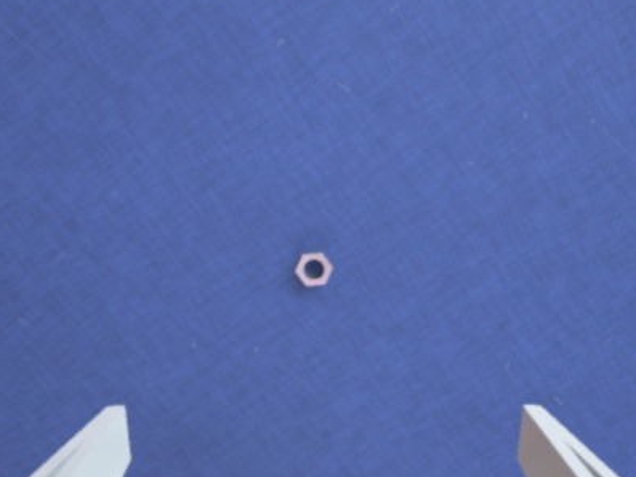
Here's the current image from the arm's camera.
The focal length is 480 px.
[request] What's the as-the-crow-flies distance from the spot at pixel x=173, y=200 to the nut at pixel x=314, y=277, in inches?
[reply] 2.5 inches
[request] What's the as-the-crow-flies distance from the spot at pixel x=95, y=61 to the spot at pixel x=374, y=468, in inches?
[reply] 8.0 inches
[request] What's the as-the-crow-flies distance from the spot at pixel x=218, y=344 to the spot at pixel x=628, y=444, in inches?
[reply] 7.3 inches
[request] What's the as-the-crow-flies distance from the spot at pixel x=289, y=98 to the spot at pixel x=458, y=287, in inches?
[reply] 4.0 inches
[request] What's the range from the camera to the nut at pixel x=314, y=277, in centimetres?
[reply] 19.2 centimetres
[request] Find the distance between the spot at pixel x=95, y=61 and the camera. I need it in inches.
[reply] 6.9 inches
